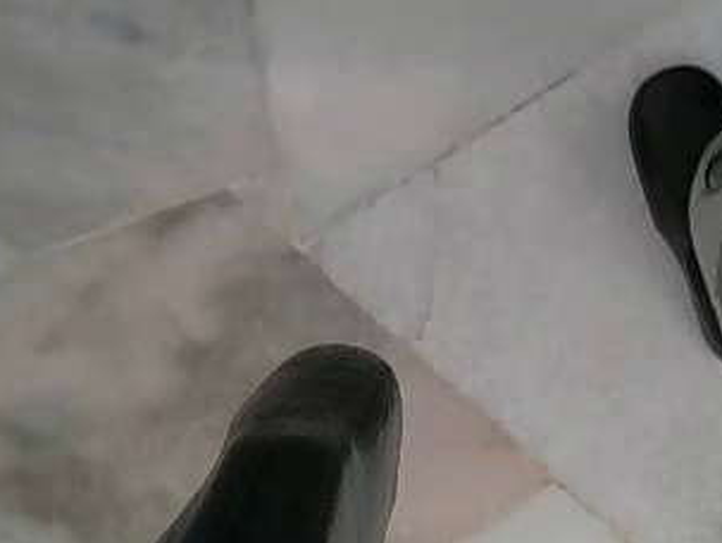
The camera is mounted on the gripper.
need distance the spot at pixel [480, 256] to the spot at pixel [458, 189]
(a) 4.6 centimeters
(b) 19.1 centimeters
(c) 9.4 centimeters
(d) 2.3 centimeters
a

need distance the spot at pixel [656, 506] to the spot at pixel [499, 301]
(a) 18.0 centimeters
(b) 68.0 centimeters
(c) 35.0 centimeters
a

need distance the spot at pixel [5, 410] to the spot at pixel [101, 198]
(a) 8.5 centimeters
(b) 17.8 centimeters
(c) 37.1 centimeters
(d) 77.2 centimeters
b

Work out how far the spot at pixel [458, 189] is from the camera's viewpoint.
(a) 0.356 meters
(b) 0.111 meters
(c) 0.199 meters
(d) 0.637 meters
d

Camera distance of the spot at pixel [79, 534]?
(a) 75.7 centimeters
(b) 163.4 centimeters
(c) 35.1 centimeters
a

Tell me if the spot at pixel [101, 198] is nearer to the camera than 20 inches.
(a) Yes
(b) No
b

